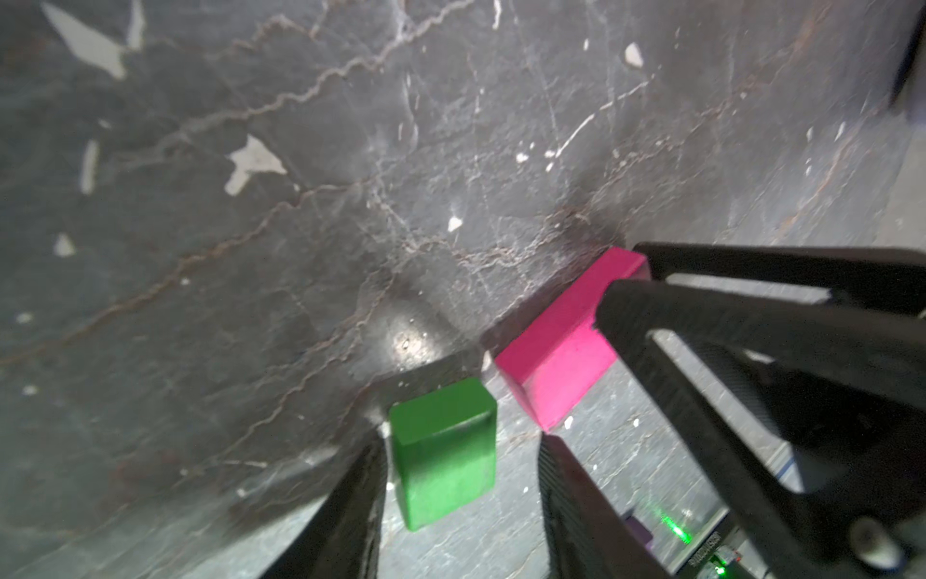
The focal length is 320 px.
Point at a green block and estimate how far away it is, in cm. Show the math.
Pixel: (445, 423)
Edge pixels: (397, 470), (495, 434)
Span in pixels = sqrt((495 - 397)**2 + (470 - 434)**2) = 104 px
Actual span ~ 2.8 cm
Distance from the camera = focal length * actual span / span in pixels = 320 * 2.8 / 104 = 8.6 cm
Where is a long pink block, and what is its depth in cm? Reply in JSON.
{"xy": [557, 358], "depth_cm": 9.9}
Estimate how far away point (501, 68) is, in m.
0.078
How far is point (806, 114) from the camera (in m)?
0.163
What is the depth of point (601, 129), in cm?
9.9
